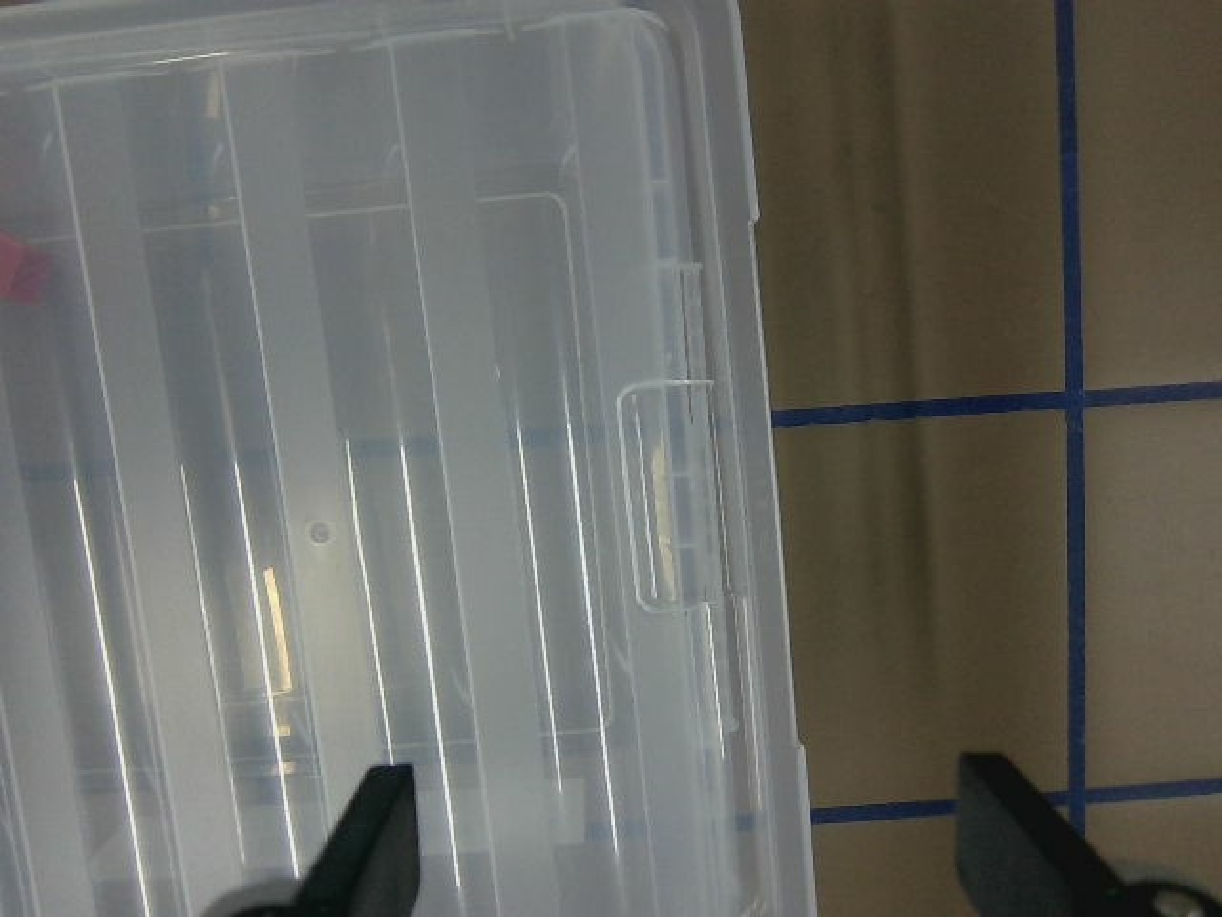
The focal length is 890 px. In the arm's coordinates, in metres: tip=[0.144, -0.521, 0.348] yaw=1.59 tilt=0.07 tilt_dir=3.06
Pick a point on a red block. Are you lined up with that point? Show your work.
Red block: pixel (23, 266)
Going straight down, the gripper lands at: (633, 535)
Offset right in the picture ≈ -0.299 m
Offset up in the picture ≈ 0.149 m
Picture right, in the arm's axes = (cos(yaw), sin(yaw)) = (cos(1.59), sin(1.59)) = (-0.019, 1.000)
Picture up, in the arm's axes = (-sin(yaw), cos(yaw)) = (-1.000, -0.019)
Move = offset right × picture right + offset up × picture up = -0.299 × (-0.019, 1.000) + 0.149 × (-1.000, -0.019) = (-0.143, -0.302) m
Target = tip + move = (0.144, -0.521) + (-0.143, -0.302) = (0.001, -0.823) m
Length of the move = √((-0.143)² + (-0.302)²) = 0.334 m
Lined up (within 0.02 m)? 0.334 ≥ 0.02, so no
